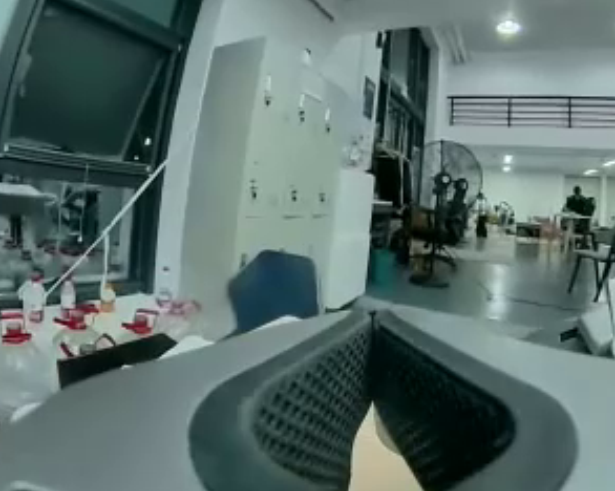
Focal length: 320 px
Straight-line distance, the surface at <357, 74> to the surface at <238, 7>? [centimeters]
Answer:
About 208.2 cm apart.
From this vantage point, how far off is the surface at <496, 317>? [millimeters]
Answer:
About 2686 mm.
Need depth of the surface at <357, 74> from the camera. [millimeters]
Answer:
Approximately 3564 mm.
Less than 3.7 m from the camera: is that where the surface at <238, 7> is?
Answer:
Yes.
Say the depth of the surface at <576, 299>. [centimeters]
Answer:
Looks like 286.2 cm.
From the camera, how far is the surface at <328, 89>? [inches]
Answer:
It's about 83.5 in away.
